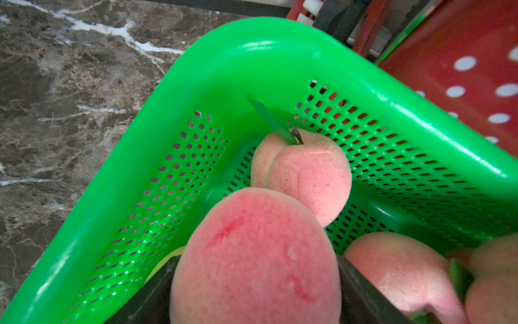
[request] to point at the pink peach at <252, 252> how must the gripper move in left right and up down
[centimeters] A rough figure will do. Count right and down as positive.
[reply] (0, -3)
